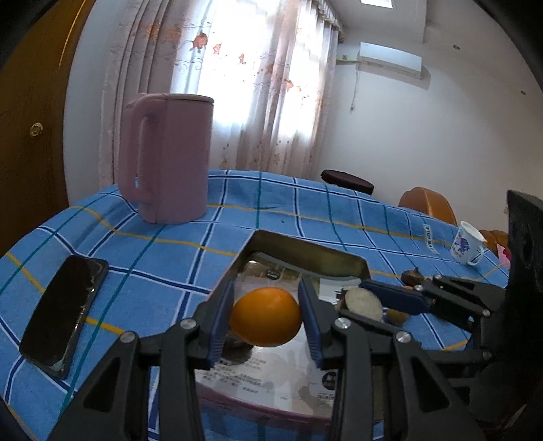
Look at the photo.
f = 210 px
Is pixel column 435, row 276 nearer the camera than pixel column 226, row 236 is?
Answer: Yes
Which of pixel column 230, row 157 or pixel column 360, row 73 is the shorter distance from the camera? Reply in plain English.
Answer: Comparing pixel column 230, row 157 with pixel column 360, row 73, the nearer to the camera is pixel column 230, row 157.
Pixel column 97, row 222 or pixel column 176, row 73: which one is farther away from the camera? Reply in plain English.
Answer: Checking pixel column 97, row 222 against pixel column 176, row 73, the farther from the camera turns out to be pixel column 176, row 73.
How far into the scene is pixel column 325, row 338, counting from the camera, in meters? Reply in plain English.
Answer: The distance from the camera to pixel column 325, row 338 is 0.072 metres.
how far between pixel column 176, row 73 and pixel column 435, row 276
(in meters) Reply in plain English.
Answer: The real-world distance between pixel column 176, row 73 and pixel column 435, row 276 is approximately 1.110 metres.
